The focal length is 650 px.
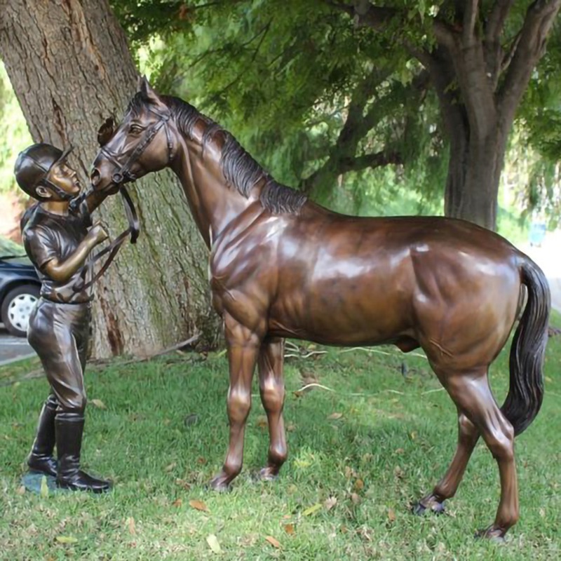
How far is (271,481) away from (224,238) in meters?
1.34

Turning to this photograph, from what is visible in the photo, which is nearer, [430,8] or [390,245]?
[390,245]

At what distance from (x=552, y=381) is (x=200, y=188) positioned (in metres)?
4.92

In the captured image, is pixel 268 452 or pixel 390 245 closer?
pixel 390 245

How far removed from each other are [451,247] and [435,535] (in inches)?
52.8

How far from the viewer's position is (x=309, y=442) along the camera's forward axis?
4066 mm

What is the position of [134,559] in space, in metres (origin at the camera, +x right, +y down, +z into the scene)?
(-0.62, 1.19, 2.78)

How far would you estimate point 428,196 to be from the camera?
35.1 feet

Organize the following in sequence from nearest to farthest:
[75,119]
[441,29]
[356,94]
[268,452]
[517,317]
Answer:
1. [517,317]
2. [268,452]
3. [75,119]
4. [441,29]
5. [356,94]

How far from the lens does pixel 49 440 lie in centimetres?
340

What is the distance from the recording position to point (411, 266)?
284 cm

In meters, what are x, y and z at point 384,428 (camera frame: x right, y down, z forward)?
(0.71, 1.01, 4.46)

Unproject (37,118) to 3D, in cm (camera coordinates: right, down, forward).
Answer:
(-208, -139, 561)

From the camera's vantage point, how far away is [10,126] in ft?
47.2

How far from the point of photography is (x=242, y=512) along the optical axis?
314 centimetres

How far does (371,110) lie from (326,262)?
7260mm

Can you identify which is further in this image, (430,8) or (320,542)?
(430,8)

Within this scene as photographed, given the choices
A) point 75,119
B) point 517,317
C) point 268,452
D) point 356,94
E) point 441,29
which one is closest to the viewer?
point 517,317

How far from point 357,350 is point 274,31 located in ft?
13.2

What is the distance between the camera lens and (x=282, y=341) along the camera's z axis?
339 centimetres

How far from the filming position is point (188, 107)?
10.2 feet

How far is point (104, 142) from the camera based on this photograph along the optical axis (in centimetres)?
307

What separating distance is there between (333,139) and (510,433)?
27.9 ft
